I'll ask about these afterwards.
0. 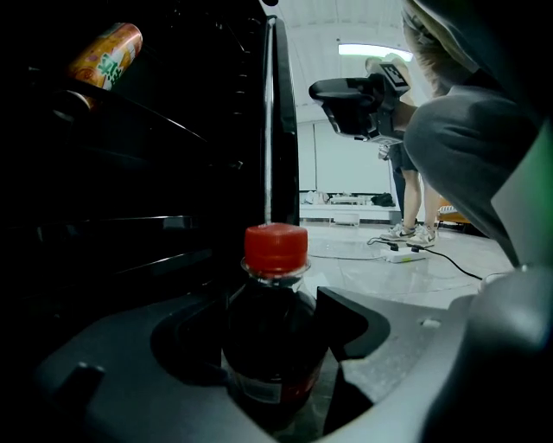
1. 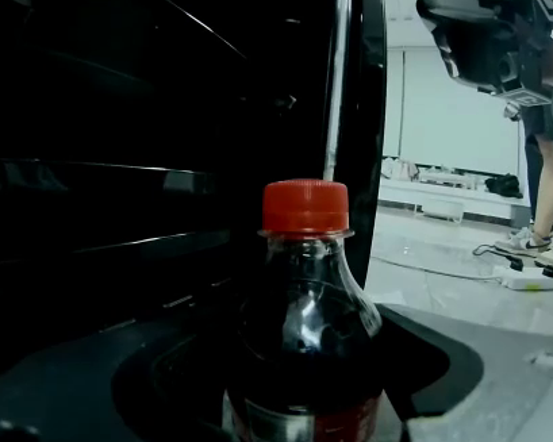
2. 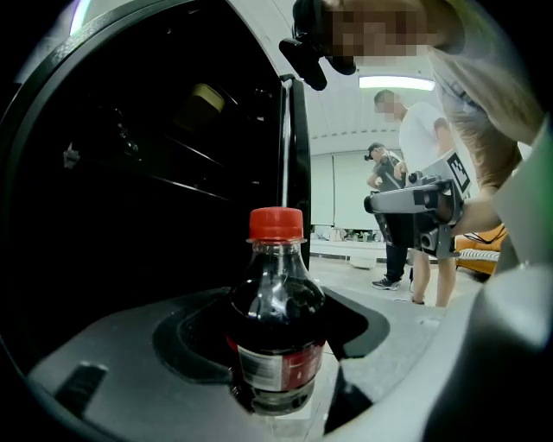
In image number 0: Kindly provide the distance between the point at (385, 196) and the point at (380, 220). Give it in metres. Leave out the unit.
0.47
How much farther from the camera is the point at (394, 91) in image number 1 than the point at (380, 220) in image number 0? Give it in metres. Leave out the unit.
0.51
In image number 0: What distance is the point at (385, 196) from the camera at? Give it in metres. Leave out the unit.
1.95
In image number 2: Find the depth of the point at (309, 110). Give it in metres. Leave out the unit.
2.10
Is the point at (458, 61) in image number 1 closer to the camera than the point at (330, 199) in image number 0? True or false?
true
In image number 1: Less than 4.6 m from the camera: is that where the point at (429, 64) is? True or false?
true
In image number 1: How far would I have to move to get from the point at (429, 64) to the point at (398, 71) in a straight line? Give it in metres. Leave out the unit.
0.51
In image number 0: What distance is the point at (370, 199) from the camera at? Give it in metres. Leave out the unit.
2.19
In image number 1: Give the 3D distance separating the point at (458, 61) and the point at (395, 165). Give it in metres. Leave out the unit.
2.57
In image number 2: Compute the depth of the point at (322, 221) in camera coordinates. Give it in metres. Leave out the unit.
3.11
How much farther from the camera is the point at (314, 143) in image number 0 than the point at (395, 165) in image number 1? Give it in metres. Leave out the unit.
0.72
